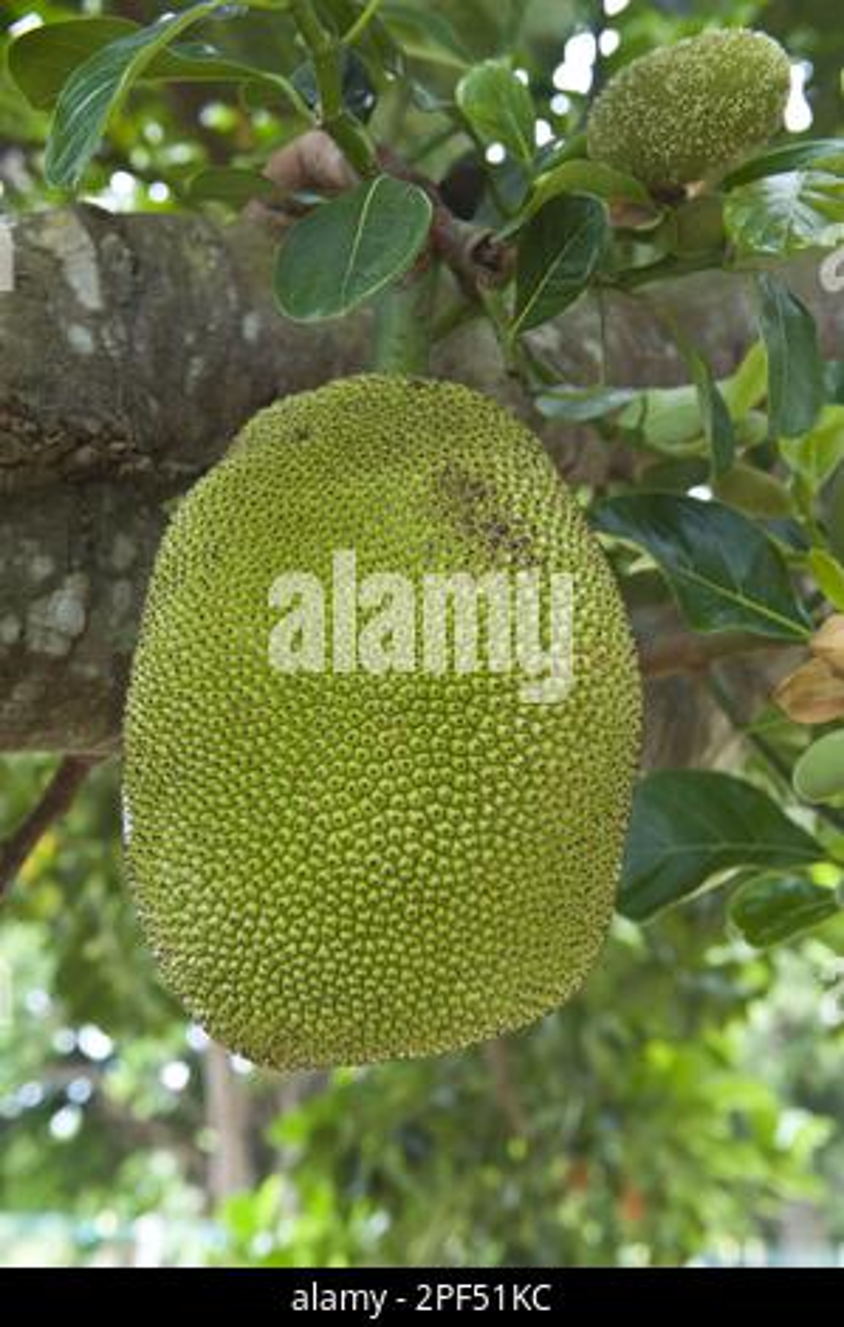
### Which sits further from the lens, the large green jackfruit near (374, 772) or the fruit stem attachment near (405, 326)? Reply in plain English.
The fruit stem attachment lies farther out.

### Find the distance between the green leaf near (709, 563) and the twig near (698, 653). (in cm) Reply in plain English.
It comes to 23 cm.

### Please compute the straight-line distance between the large green jackfruit near (374, 772) and the spot at pixel (523, 791). (in cm) Reply in plain English.
8 cm or so.

### Under 200 cm from the camera, the green leaf near (709, 563)?
yes

### Which of the two, the spot at pixel (523, 791) or the twig near (698, 653), is further from the camera? Reply in plain English.
The twig near (698, 653).

### Has the spot at pixel (591, 608) got more than 280 cm of space between it and the camera?
no

### From the camera, how far is the spot at pixel (38, 602), in cm? Reply in plain English.
It's 146 cm away.

### the depth at the spot at pixel (111, 388), in cm? Reply in plain English.
Maybe 149 cm.

